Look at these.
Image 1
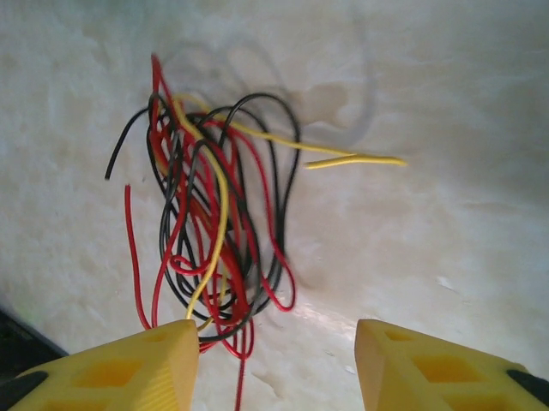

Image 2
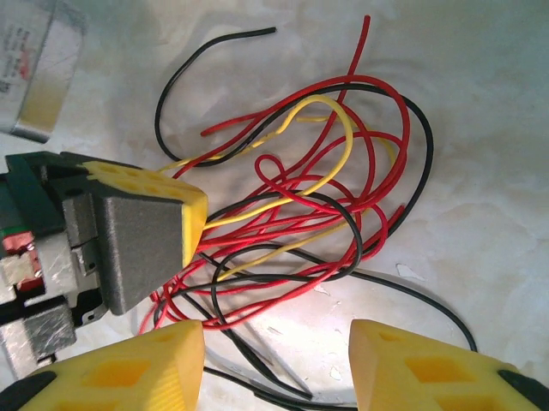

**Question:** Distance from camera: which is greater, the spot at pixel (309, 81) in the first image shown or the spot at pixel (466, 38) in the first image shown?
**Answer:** The spot at pixel (309, 81) in the first image shown is more distant.

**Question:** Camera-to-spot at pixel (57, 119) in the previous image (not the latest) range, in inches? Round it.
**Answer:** About 13 inches from the camera.

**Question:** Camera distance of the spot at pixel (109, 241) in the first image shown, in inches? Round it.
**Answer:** It's roughly 12 inches from the lens.

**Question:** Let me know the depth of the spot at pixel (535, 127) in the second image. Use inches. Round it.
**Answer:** It's roughly 7 inches from the lens.

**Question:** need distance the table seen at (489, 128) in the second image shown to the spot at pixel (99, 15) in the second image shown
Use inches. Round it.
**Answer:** Close to 11 inches.

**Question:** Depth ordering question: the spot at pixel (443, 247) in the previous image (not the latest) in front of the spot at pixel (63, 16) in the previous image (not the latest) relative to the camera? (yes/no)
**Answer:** Yes.

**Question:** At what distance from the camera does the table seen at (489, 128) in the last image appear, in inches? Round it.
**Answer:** It's about 7 inches away.

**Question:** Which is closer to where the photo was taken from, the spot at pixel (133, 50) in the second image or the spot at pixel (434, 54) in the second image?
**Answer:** The spot at pixel (434, 54) in the second image.

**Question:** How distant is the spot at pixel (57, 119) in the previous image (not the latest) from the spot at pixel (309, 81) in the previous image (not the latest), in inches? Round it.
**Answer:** Roughly 10 inches.

